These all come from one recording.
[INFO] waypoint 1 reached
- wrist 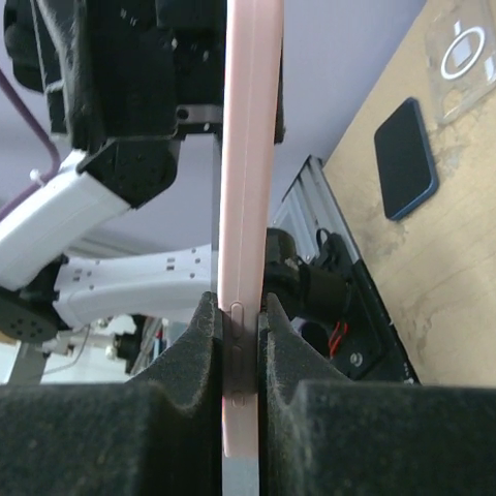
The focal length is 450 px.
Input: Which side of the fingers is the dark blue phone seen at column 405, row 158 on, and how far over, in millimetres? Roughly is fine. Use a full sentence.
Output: The left/right displacement of the dark blue phone seen at column 405, row 158 relative to the tool tip is 177 mm to the right.
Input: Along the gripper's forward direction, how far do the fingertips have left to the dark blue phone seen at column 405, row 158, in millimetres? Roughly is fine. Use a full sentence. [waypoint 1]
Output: The approach depth from the fingertips to the dark blue phone seen at column 405, row 158 is about 312 mm.
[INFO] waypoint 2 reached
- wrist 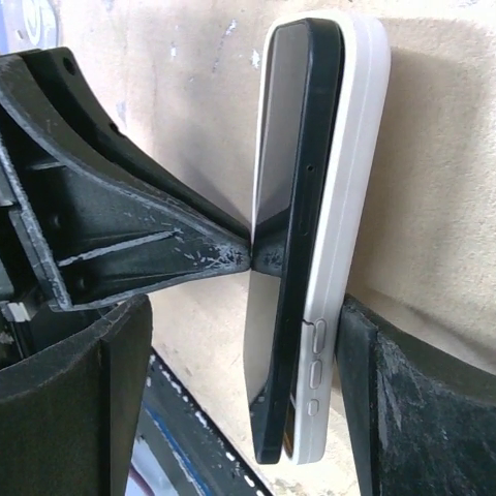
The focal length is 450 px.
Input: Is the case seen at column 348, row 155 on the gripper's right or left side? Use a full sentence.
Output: To line up with the case seen at column 348, row 155, the gripper must shift right.
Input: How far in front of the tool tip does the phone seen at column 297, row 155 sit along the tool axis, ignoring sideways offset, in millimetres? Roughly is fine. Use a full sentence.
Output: The approach depth from the fingertips to the phone seen at column 297, row 155 is about 13 mm.
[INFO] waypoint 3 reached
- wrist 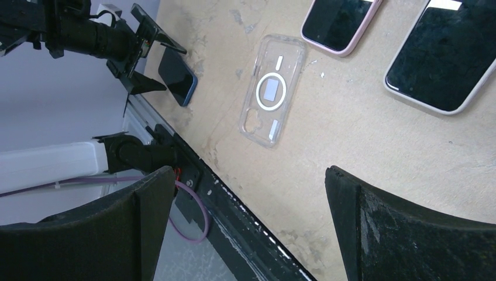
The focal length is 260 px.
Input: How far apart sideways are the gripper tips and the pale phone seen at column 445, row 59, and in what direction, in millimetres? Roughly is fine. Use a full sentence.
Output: Compared with the fingertips, the pale phone seen at column 445, row 59 sits off to the side by 172 mm to the right.
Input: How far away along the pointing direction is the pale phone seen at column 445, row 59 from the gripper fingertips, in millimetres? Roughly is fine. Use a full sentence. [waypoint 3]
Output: The along-axis distance from the fingertips to the pale phone seen at column 445, row 59 works out to 117 mm.
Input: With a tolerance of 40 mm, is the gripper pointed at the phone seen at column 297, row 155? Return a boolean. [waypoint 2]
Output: False
